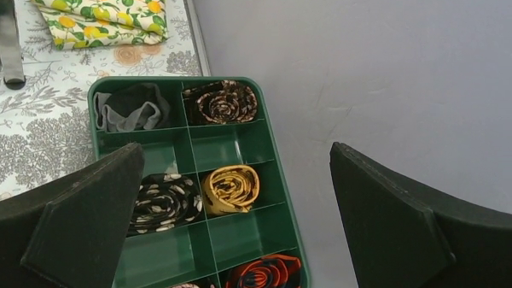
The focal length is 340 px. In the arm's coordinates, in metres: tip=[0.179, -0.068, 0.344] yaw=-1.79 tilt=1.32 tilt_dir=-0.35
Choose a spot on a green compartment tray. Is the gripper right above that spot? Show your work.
Green compartment tray: pixel (201, 249)
Where the gripper would land: (117, 215)
Error right in the picture: about 0.102 m
Error up in the picture: about -0.038 m
Picture right, in the arm's axes = (cos(yaw), sin(yaw)) = (cos(-1.79), sin(-1.79)) = (-0.217, -0.976)
Picture up, in the arm's axes = (-sin(yaw), cos(yaw)) = (0.976, -0.217)
Move = error right * picture right + error up * picture up = 0.102 * (-0.217, -0.976) + (-0.038) * (0.976, -0.217) = (-0.059, -0.091) m
Goal = tip + move = (0.179, -0.068) + (-0.059, -0.091) = (0.120, -0.159) m
Distance to move = sqrt((-0.059)^2 + (-0.091)^2) = 0.108 m
Lined up (within 0.02 m)? 0.108 >= 0.02, so no
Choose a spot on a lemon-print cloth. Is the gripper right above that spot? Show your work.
Lemon-print cloth: pixel (72, 30)
Where the gripper would land: (117, 215)
Error right in the picture: about -0.096 m
Error up in the picture: about 0.233 m
Picture right, in the arm's axes = (cos(yaw), sin(yaw)) = (cos(-1.79), sin(-1.79)) = (-0.217, -0.976)
Picture up, in the arm's axes = (-sin(yaw), cos(yaw)) = (0.976, -0.217)
Move = error right * picture right + error up * picture up = -0.096 * (-0.217, -0.976) + 0.233 * (0.976, -0.217) = (0.248, 0.043) m
Goal = tip + move = (0.179, -0.068) + (0.248, 0.043) = (0.427, -0.025) m
Distance to move = sqrt(0.248^2 + 0.043^2) = 0.252 m
Lined up (within 0.02 m)? 0.252 >= 0.02, so no
